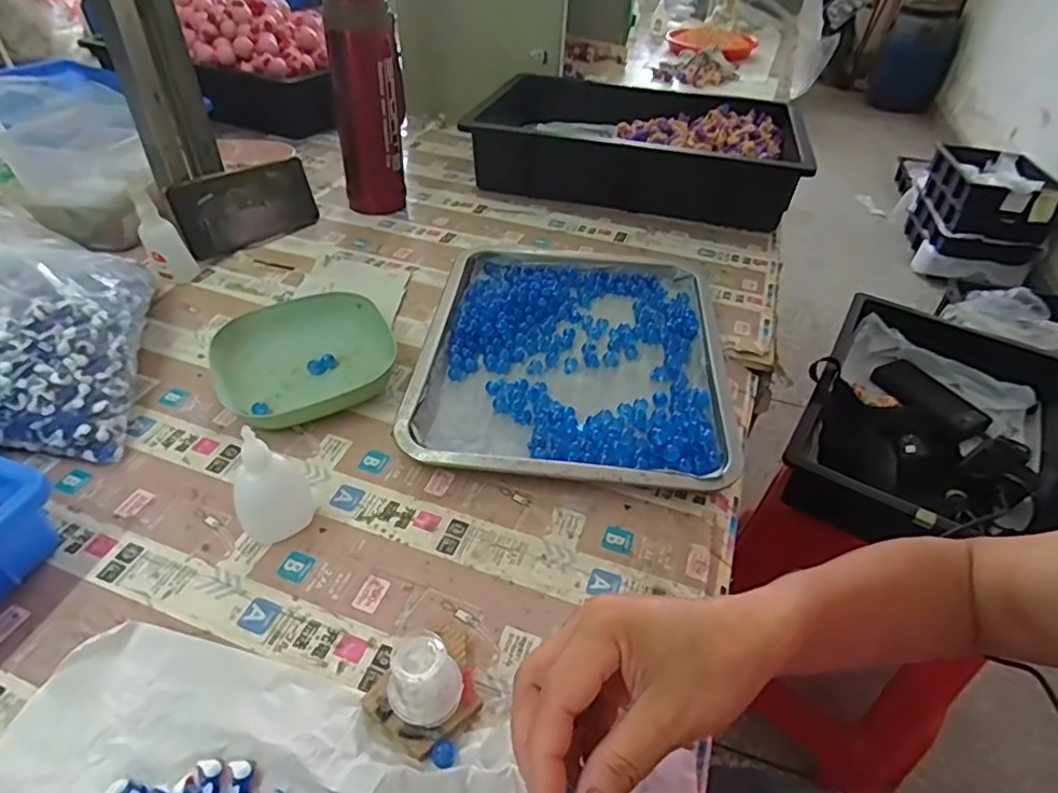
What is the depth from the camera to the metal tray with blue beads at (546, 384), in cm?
55.1
